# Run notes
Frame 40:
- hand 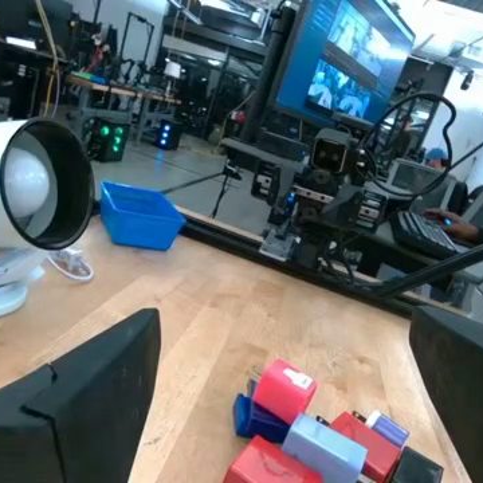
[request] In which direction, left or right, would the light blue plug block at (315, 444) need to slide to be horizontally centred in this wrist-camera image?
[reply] Left
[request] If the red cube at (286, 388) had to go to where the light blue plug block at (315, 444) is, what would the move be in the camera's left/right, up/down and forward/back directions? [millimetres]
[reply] Right by 18 millimetres; down by 32 millimetres; back by 24 millimetres
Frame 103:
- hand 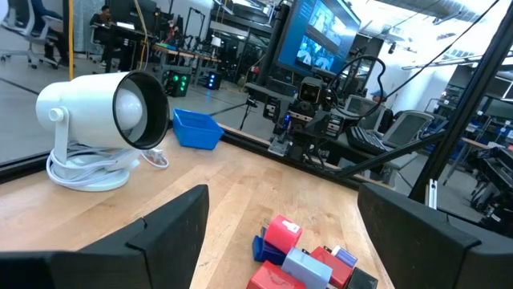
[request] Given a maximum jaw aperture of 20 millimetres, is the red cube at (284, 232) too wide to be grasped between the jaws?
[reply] Yes
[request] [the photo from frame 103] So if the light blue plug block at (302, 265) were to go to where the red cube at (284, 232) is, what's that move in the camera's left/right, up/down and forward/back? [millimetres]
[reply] Left by 18 millimetres; up by 32 millimetres; forward by 24 millimetres
